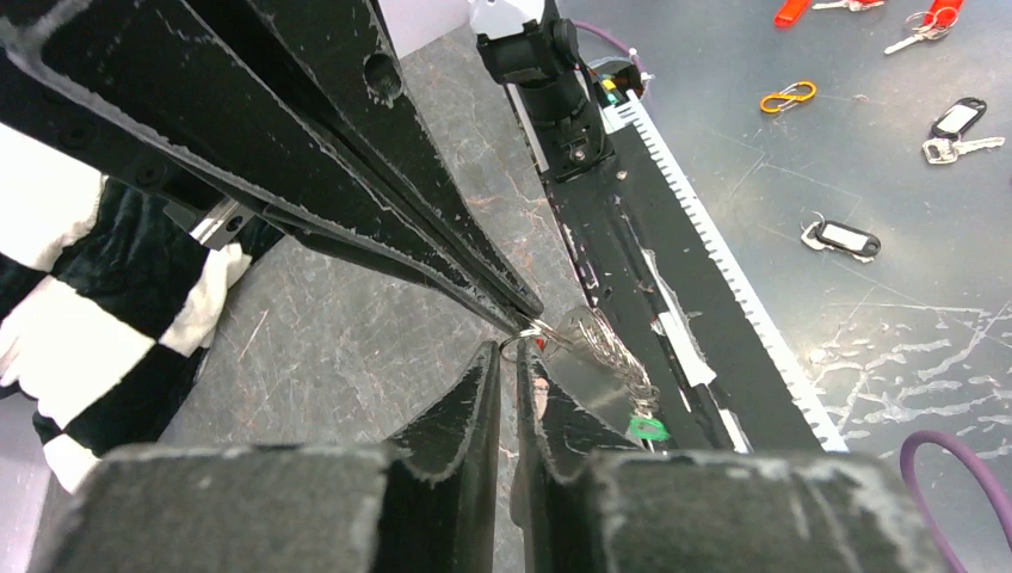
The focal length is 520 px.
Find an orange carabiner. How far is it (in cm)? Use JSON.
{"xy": [789, 94], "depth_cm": 49.8}
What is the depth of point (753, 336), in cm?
41.1
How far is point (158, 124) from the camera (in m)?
0.081
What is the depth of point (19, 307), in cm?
51.6
